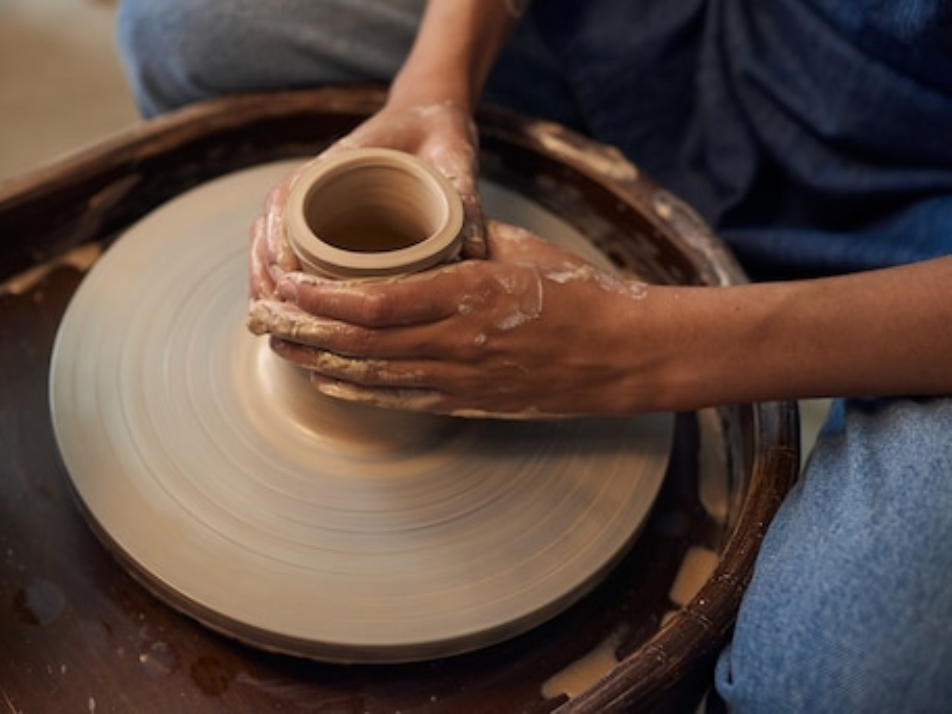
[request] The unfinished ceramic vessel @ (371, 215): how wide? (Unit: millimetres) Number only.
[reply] 83
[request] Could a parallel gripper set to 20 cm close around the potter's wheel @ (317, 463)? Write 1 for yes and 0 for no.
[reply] 0
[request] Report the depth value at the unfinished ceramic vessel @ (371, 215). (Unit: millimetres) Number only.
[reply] 928
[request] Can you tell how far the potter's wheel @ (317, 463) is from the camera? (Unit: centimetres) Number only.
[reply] 92.5
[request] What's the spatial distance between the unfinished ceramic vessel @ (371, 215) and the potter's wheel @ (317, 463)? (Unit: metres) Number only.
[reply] 0.123
